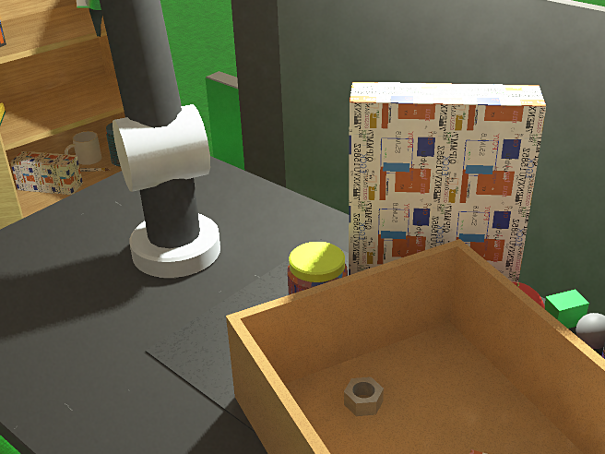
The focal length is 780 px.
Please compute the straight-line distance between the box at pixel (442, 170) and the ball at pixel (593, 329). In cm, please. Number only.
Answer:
26.2
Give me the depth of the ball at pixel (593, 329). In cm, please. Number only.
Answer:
91.4
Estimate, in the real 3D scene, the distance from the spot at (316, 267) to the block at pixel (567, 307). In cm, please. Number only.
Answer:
31.4
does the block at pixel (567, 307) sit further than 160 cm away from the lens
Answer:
No.
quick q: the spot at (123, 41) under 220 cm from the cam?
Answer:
Yes.
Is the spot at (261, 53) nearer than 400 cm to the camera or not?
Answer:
Yes.
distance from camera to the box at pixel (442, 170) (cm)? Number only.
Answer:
89.5
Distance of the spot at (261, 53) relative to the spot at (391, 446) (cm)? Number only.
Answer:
152.8
